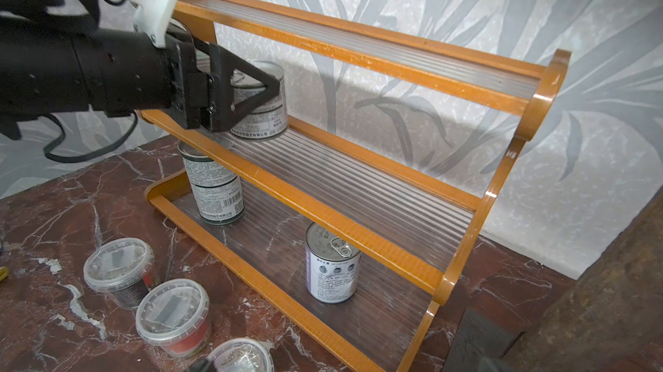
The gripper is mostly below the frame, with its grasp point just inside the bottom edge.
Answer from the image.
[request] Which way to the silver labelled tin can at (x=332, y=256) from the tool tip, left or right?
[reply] left
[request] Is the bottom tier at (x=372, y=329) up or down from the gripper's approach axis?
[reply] down
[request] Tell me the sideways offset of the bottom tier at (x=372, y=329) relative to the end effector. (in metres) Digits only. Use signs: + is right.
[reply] 0.033
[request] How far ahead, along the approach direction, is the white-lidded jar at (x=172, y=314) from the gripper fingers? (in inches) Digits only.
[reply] 6.2
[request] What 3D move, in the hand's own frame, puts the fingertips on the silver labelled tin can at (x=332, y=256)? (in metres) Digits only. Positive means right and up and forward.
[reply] [-0.019, -0.100, 0.207]
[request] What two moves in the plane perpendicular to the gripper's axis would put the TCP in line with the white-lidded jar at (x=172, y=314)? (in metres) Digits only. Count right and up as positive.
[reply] [-0.193, -0.139]
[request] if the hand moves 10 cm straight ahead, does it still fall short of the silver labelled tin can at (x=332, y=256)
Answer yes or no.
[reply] yes
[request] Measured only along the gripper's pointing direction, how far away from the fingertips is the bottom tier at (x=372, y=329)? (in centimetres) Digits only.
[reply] 19.8
